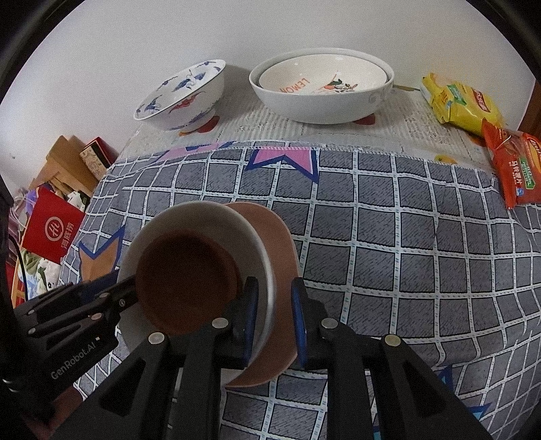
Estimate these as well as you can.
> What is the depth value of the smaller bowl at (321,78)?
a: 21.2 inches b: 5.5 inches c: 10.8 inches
c: 10.8 inches
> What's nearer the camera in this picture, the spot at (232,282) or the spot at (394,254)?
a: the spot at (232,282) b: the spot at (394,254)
a: the spot at (232,282)
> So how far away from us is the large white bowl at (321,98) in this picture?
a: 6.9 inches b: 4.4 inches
a: 6.9 inches
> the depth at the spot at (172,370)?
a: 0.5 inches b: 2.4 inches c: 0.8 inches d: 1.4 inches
b: 2.4 inches
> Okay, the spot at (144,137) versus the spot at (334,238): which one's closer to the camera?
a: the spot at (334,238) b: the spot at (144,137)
a: the spot at (334,238)
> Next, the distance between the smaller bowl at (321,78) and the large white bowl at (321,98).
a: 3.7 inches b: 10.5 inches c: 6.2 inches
c: 6.2 inches
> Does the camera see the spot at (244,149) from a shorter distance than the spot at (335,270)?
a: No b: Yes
a: No
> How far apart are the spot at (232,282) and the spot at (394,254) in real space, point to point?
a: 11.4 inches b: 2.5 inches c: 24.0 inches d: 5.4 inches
d: 5.4 inches
